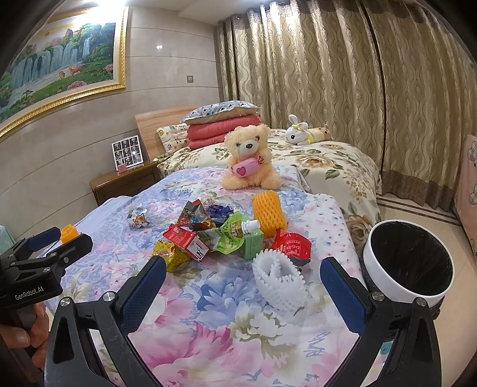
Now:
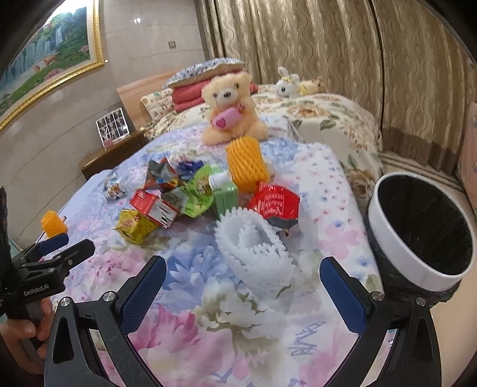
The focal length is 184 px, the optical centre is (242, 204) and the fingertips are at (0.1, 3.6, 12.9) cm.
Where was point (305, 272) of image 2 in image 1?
[314, 298]
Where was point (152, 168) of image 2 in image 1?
[188, 208]
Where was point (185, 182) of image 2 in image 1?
[215, 224]
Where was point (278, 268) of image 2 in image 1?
[298, 292]
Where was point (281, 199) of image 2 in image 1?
[299, 244]
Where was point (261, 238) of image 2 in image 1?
[283, 272]
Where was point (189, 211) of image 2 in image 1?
[221, 248]
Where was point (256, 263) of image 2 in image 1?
[283, 288]
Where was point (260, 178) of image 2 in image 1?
[280, 226]
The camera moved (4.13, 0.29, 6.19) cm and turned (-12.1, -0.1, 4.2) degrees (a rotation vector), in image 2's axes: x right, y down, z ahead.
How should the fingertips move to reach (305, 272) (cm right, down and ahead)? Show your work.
Match in image 1: (314, 298)
Lens distortion: too large to triangulate
Depth by eye ≈ 17.2 cm
Right of the camera ≈ 6.4 cm
Down from the camera ≈ 7.0 cm
From the fingertips = (right, down, depth) − fingertips = (6.4, 7.0, 17.2) − (0.1, 3.6, 12.9) = (6.3, 3.4, 4.3) cm
Is that point where the fingertips would close? no
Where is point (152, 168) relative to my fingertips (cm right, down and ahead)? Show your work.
Match in image 1: (188, 208)
Lens distortion: too large to triangulate
Depth by eye ≈ 26.1 cm
Right of the camera ≈ -14.2 cm
Down from the camera ≈ -5.8 cm
From the fingertips = (right, down, depth) − fingertips = (-14.2, -5.8, 26.1) − (0.1, 3.6, 12.9) = (-14.3, -9.4, 13.2) cm
Is that point where the fingertips would close? no
